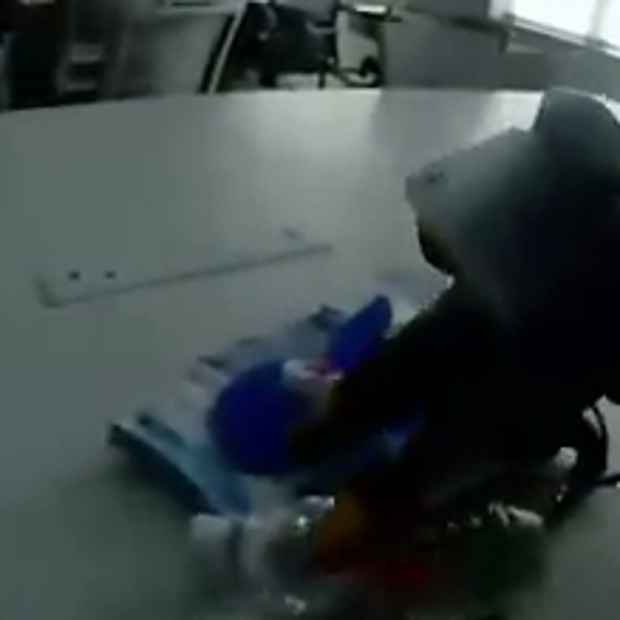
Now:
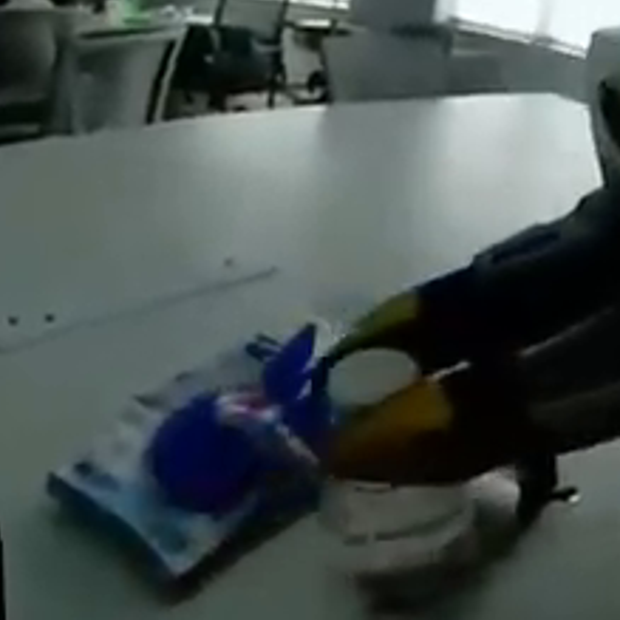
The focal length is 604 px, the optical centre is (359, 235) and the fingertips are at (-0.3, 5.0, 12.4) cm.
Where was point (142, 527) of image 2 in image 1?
[204, 484]
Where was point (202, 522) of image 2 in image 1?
[262, 483]
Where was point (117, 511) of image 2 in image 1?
[180, 465]
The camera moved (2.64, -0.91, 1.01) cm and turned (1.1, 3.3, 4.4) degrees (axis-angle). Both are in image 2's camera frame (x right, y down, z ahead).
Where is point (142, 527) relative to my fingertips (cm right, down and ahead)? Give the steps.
Match in image 1: (204, 484)
Lens distortion: too large to triangulate
Depth ≈ 30.3 cm
Right of the camera ≈ -12.5 cm
Down from the camera ≈ 16.9 cm
From the fingertips = (right, down, depth) − fingertips = (-12.5, 16.9, 30.3) − (-0.3, 5.0, 12.4) = (-12.2, 11.9, 17.9) cm
Between the fingers? no
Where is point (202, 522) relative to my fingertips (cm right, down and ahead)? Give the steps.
Match in image 1: (262, 483)
Lens distortion: too large to triangulate
Depth ≈ 31.1 cm
Right of the camera ≈ -9.0 cm
Down from the camera ≈ 16.5 cm
From the fingertips = (right, down, depth) − fingertips = (-9.0, 16.5, 31.1) − (-0.3, 5.0, 12.4) = (-8.7, 11.5, 18.7) cm
Between the fingers? no
